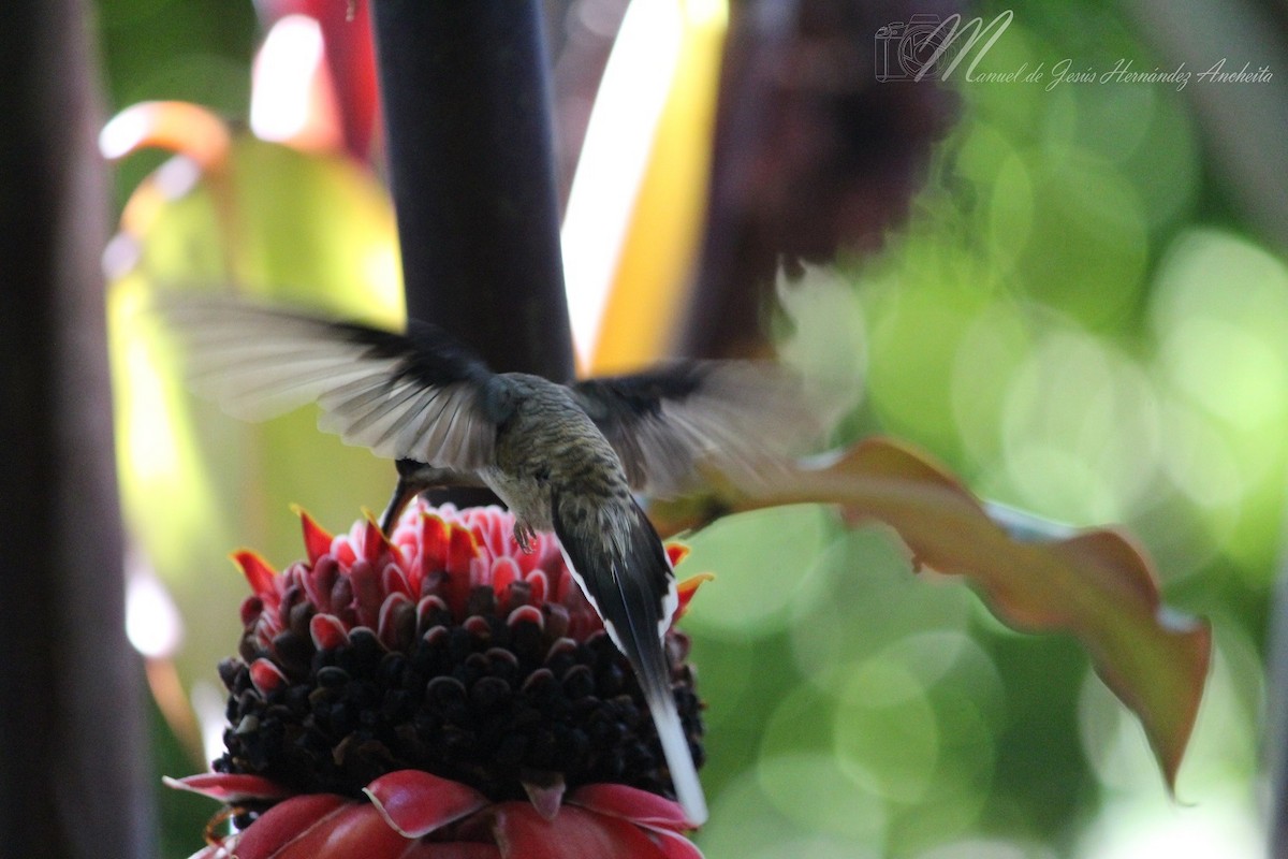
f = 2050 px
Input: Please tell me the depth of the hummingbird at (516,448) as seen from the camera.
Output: 0.499 m
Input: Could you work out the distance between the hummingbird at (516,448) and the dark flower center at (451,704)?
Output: 0.075 m
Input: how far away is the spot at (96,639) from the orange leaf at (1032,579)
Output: 0.233 m
